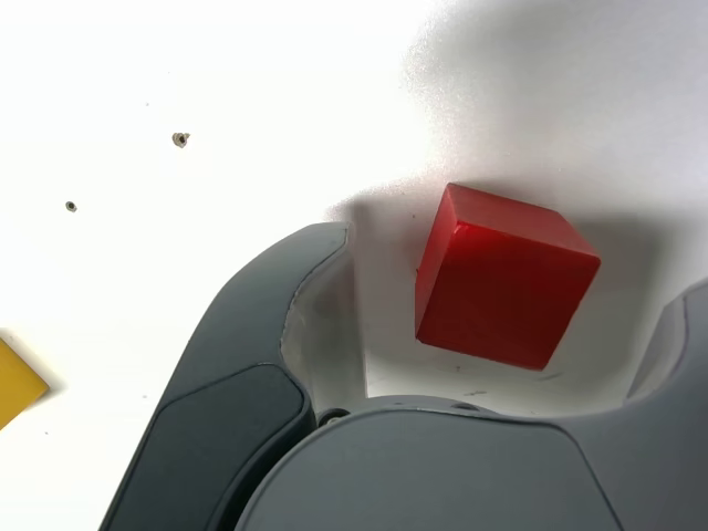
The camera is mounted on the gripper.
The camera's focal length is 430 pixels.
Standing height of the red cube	41mm
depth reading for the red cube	117mm
